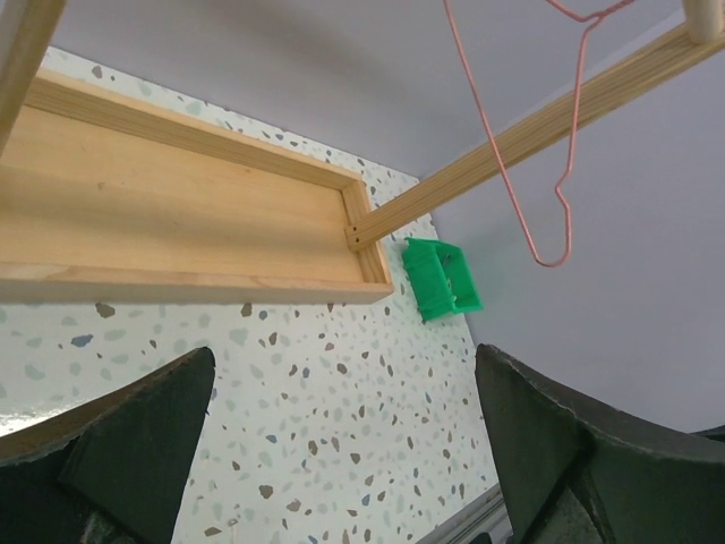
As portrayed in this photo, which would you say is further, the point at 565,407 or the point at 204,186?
the point at 204,186

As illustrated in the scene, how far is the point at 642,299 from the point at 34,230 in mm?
903

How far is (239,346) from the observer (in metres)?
0.55

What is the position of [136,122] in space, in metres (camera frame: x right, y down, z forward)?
(-0.284, -0.186, 0.533)

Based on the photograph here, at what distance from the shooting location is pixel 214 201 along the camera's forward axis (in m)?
0.60

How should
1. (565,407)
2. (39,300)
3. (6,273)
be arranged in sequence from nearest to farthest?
(565,407) < (6,273) < (39,300)

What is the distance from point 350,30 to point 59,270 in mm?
476

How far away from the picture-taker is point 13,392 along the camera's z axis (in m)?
0.37

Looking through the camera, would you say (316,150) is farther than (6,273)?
Yes

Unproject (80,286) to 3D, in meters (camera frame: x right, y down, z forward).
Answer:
(-0.268, 0.010, 0.405)

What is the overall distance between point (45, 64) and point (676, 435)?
2.191ft

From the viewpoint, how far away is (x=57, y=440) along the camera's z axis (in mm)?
75

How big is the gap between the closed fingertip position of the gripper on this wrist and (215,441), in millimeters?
406

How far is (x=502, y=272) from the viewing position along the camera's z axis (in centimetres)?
96.7

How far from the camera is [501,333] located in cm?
96.3

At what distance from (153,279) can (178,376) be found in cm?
37.2

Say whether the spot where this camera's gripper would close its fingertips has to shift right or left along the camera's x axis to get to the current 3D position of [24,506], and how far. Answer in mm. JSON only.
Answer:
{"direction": "left", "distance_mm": 42}

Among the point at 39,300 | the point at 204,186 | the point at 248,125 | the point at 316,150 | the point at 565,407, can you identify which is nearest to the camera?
the point at 565,407

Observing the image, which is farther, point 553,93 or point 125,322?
point 553,93

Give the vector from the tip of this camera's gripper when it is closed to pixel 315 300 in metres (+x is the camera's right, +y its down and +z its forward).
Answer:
(-0.073, 0.013, 0.517)

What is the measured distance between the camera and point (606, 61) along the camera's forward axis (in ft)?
2.69

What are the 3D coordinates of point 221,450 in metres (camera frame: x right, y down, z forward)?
(-0.164, 0.193, 0.486)

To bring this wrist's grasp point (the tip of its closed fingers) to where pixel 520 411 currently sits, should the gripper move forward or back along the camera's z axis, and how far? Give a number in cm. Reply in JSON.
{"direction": "back", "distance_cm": 4.3}

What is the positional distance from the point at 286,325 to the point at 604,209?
638 mm

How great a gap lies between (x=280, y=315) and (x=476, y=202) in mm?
587

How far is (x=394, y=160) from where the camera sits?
3.274ft

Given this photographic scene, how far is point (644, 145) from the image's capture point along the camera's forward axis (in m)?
0.80
